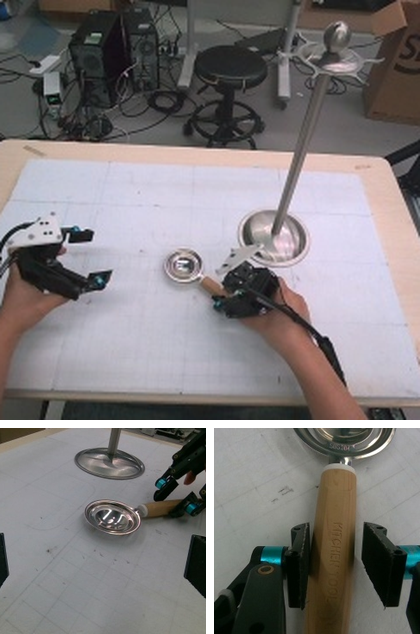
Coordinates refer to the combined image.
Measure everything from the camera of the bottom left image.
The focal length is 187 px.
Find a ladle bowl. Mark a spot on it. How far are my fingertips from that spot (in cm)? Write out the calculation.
Where the fingertips would meet: pixel (93, 543), depth: about 11.4 cm
Ladle bowl: pixel (112, 515), depth: about 25.0 cm
Ahead = object depth - fingertip depth = 25.0 - 11.4 = 13.6 cm
Right of the fingertips: about 3.8 cm
Down from the fingertips: about -2.8 cm
Distance = sqrt(ahead^2 + right^2 + down^2) = sqrt(13.6^2 + 3.8^2 + (-2.8)^2) = 14.4 cm
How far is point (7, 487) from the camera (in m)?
0.29
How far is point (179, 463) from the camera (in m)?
0.26
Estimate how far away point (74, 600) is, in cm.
17.0
